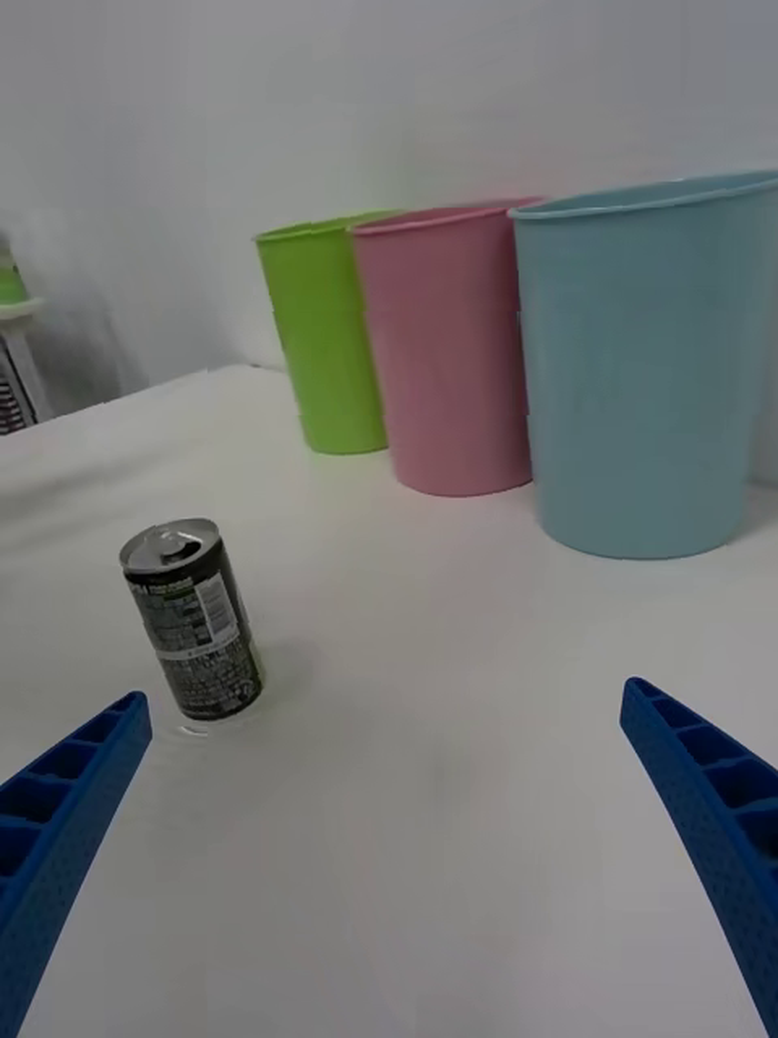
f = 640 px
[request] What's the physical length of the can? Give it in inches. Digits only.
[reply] 4.4
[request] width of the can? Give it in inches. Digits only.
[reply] 2.0
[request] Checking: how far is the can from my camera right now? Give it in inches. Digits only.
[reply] 12.8
